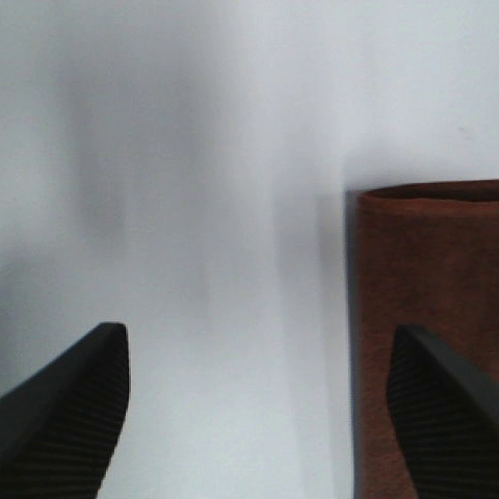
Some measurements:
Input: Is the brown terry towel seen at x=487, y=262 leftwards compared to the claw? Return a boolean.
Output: False
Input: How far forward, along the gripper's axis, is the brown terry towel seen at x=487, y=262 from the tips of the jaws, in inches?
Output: 3.9 in
